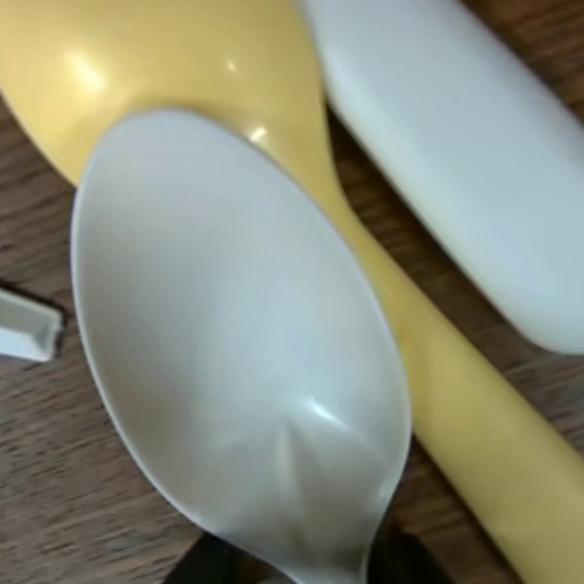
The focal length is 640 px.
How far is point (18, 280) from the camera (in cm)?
8.7
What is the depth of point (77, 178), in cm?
7.7
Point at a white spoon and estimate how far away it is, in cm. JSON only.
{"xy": [243, 350], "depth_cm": 8.1}
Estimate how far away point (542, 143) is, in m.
0.077
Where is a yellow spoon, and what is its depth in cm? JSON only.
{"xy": [104, 47], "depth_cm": 7.1}
